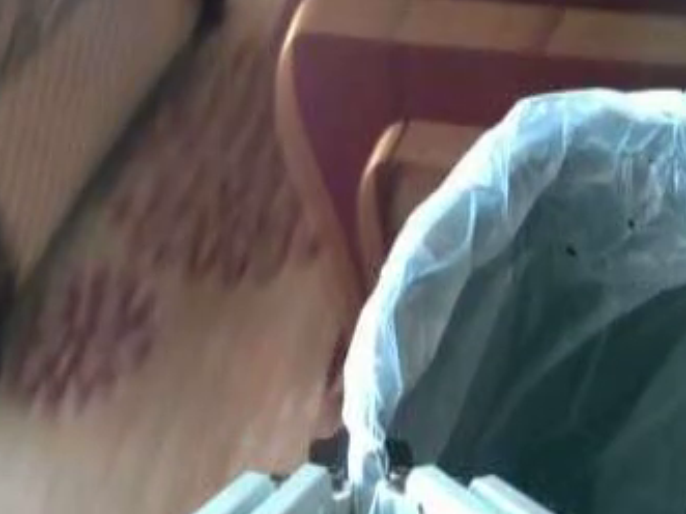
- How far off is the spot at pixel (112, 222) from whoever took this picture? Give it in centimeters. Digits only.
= 105.3
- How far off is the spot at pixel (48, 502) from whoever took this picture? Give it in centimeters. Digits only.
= 76.6
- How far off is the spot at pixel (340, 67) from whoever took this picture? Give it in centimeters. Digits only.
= 65.9
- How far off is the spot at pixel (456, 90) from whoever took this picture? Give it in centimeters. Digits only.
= 62.8
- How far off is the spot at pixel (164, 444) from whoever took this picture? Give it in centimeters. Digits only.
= 80.9
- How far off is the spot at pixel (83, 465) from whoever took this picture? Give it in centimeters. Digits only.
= 79.5
